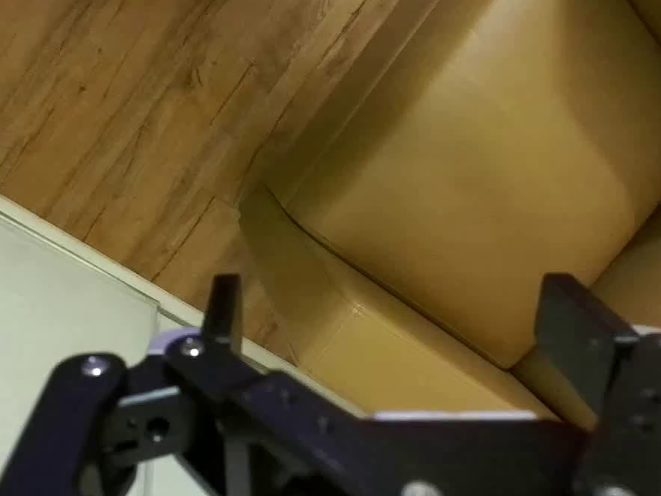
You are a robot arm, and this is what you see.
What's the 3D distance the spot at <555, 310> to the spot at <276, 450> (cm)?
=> 10.0
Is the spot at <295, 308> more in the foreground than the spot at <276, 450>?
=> No.
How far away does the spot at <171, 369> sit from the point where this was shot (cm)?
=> 10.8
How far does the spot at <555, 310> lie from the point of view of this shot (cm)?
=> 15.5
